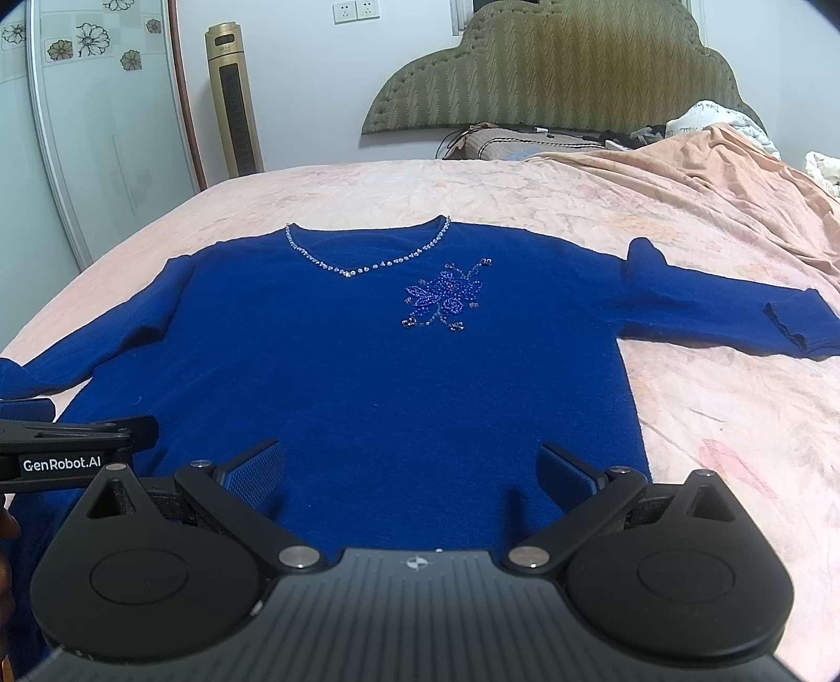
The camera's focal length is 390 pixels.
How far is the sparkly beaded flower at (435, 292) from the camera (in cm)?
30.9
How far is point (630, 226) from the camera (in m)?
0.42
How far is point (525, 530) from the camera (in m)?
0.16
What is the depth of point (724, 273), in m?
0.33
